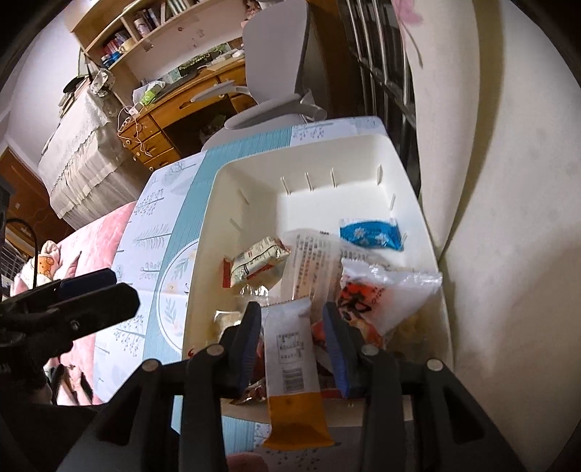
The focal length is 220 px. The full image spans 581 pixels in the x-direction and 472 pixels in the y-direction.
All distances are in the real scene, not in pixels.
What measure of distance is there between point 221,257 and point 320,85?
906mm

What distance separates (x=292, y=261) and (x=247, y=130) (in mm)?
849

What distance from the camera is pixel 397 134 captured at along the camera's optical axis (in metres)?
0.410

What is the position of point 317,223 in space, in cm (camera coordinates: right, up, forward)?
(3.7, 3.9, 31.6)

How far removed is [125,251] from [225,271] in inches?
15.05

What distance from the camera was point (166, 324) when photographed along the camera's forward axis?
12.35 inches

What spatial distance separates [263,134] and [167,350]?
48.9 centimetres

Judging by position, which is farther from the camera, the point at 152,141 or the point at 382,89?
the point at 152,141

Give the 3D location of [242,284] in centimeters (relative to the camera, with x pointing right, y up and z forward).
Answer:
(-5.5, -3.8, 24.2)

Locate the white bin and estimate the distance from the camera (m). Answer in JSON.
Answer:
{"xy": [415, 235], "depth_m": 0.215}

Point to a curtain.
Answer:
(508, 218)

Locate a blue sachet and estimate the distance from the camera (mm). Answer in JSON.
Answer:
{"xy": [370, 234], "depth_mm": 265}

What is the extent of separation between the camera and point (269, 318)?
0.613 ft

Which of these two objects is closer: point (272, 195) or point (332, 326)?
point (332, 326)

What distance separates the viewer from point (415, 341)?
0.182m

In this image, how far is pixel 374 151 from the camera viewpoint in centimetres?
27.6

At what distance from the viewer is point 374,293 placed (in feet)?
0.486

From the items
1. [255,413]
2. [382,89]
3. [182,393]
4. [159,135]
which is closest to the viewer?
[182,393]

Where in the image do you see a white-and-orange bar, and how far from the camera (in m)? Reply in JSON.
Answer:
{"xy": [292, 367], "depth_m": 0.152}

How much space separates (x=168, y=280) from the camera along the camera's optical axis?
35.4cm

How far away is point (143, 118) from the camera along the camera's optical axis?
3.115 ft
